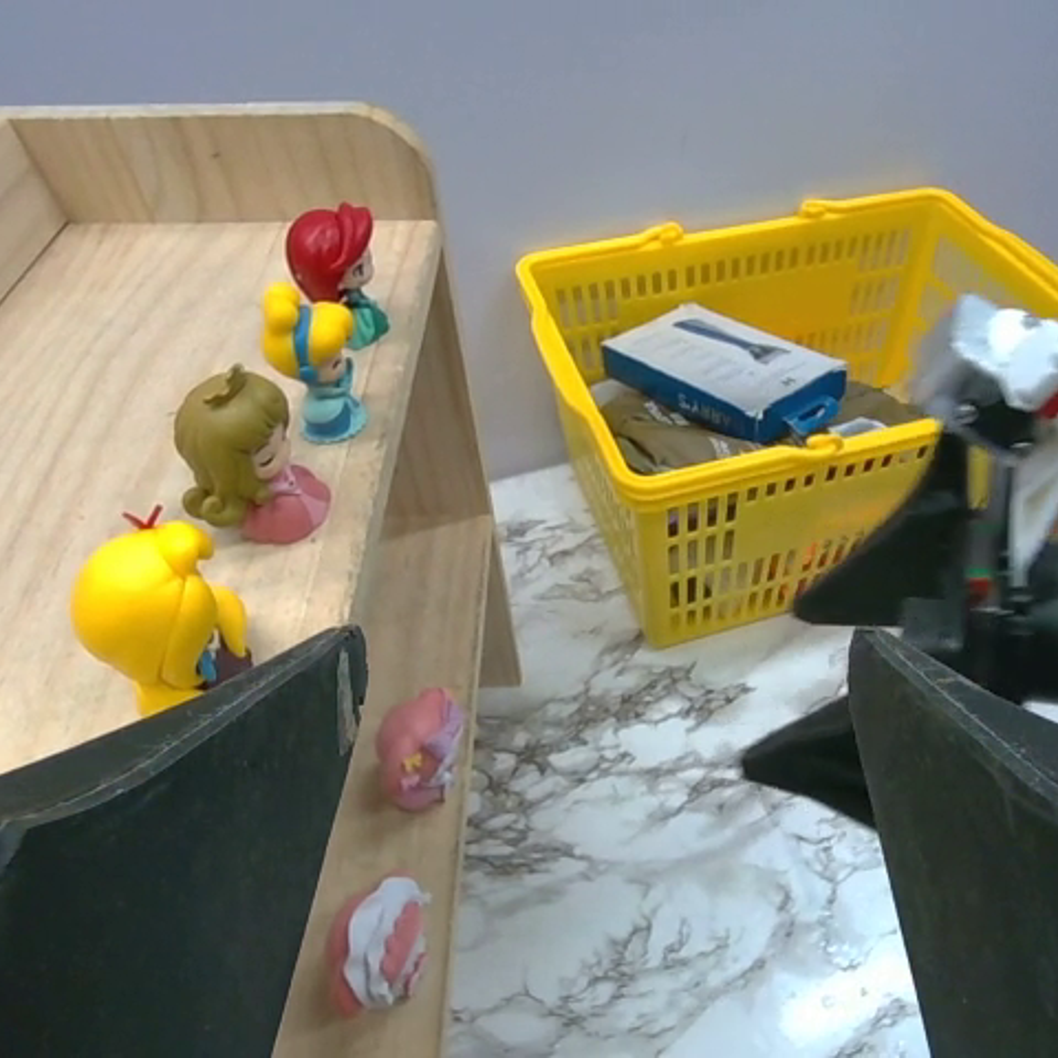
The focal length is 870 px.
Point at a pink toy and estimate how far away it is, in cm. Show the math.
Position in the image: (422, 732)
Endpoints: (378, 749), (459, 749)
Apparent span = 459 − 378 = 81 px
True span ≈ 3.9 cm
Distance from the camera = focal length × true span / apparent span = 870 × 3.9 / 81 = 41.9 cm
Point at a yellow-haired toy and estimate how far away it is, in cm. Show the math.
Position in the image: (146, 616)
Endpoints: (84, 645), (208, 583)
Apparent span = √((208 − 84)² + (645 − 583)²) = 139 px
True span ≈ 3.2 cm
Distance from the camera = focal length × true span / apparent span = 870 × 3.2 / 139 = 20.0 cm
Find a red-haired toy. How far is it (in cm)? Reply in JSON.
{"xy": [329, 241], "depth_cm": 33.1}
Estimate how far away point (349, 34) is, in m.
0.612
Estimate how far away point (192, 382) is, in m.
0.342
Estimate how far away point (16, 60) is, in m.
0.558
